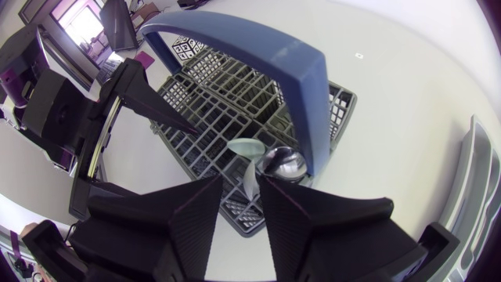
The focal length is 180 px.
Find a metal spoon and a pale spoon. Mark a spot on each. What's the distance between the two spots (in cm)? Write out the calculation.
Metal spoon: pixel (283, 164), depth ≈ 11.8 cm
Pale spoon: pixel (249, 149), depth ≈ 12.6 cm
Difference in the image plane ≈ 2.5 cm
Depth difference = 12.6 - 11.8 = 0.8 cm
Straight-line distance = √(difference in the image plane² + depth difference²) = √(2.5² + 0.8²) = 2.6 cm
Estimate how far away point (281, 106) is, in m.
0.149
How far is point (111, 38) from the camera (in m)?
0.873
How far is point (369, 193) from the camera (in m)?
0.186
